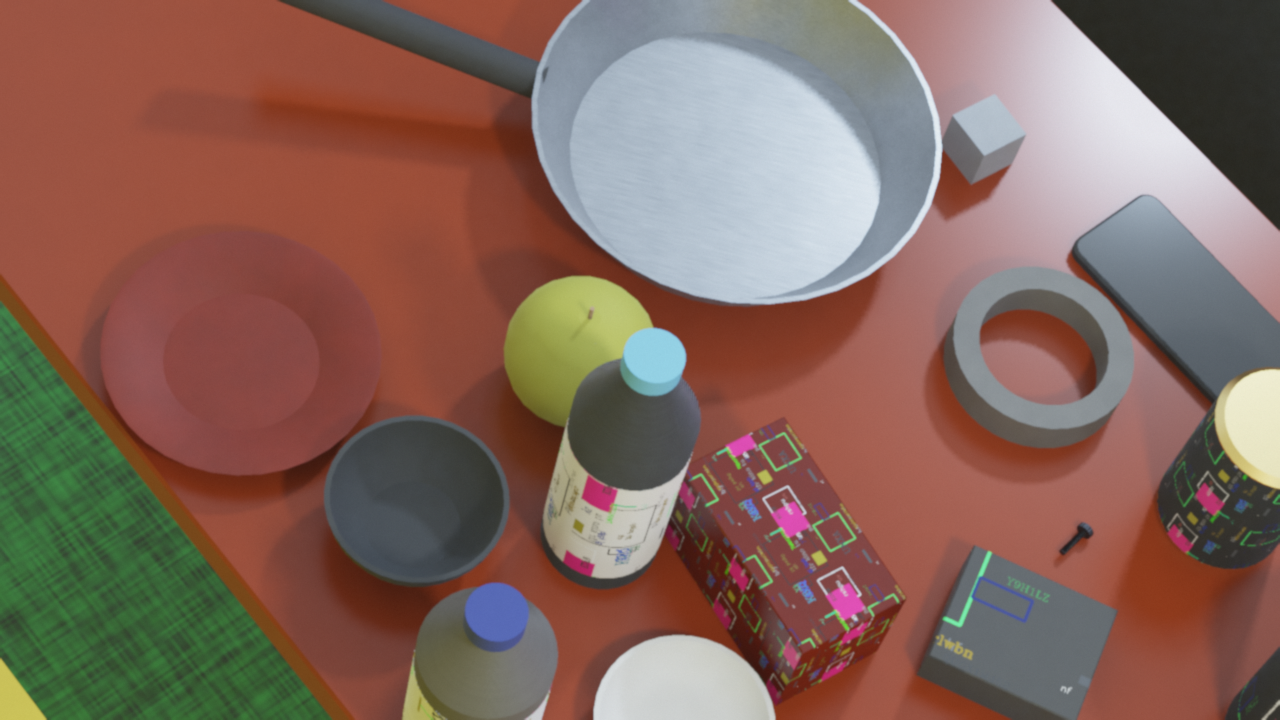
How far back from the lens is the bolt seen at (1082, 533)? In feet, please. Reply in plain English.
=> 5.0 feet.
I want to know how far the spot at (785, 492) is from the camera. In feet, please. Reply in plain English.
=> Close to 4.7 feet.
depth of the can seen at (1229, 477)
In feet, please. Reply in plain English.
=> It's about 4.8 feet away.
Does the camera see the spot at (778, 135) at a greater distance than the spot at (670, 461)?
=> Yep
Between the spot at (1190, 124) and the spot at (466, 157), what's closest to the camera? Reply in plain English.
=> The spot at (466, 157) is closest.
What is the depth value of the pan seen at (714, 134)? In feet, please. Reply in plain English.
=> 5.4 feet or so.
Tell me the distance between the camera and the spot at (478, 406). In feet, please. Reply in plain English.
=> 5.0 feet, roughly.
